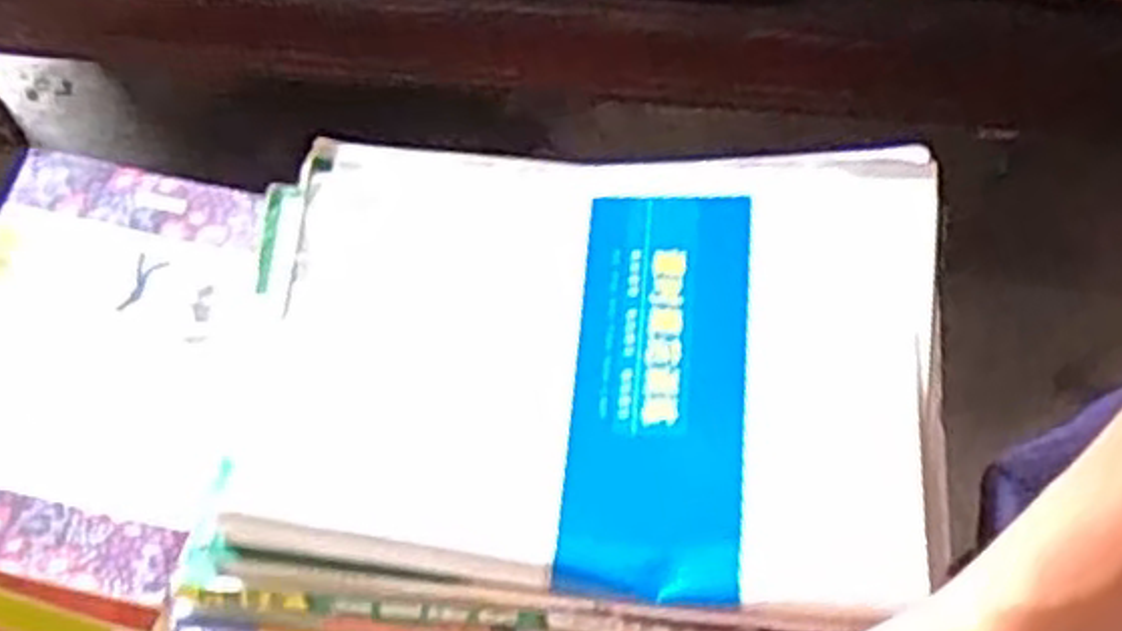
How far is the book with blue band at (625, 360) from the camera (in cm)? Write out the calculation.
Opposite edges: (249, 388), (940, 388)
True size ≈ 30.1 cm
Size in the image = 940 - 249 = 691 px
Focal length ≈ 1240 px
Depth = focal length × true size / size in the image = 1240 × 30.1 / 691 = 54.0 cm
